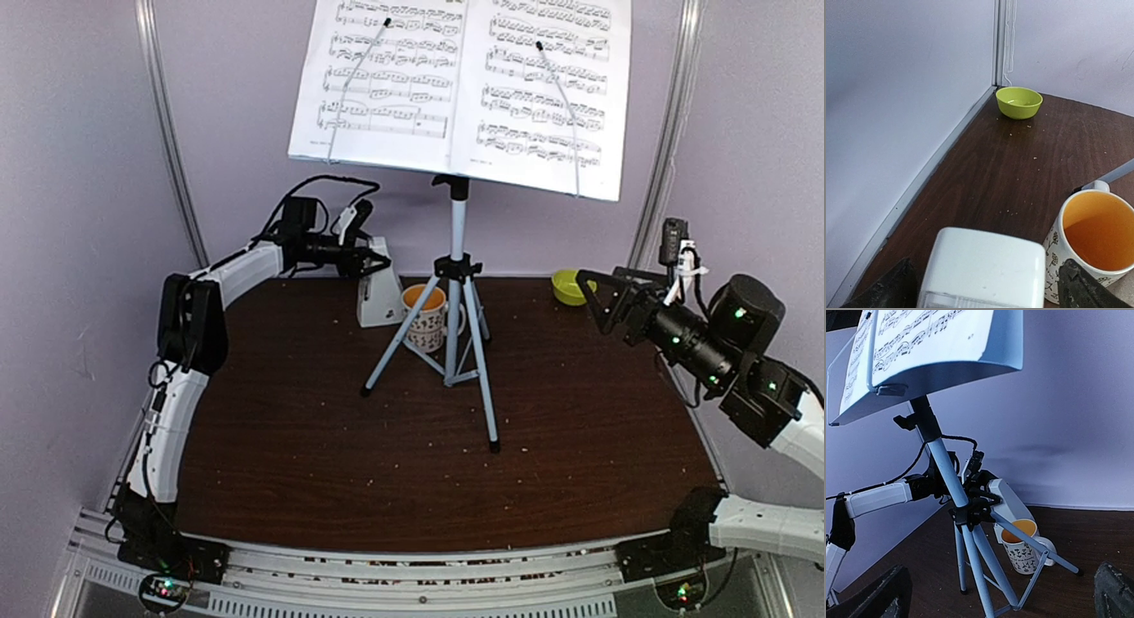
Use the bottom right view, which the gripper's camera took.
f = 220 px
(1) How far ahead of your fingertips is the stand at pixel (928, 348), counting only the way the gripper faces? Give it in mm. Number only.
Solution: 65
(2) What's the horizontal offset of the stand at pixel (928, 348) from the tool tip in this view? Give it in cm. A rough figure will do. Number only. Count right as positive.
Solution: -4
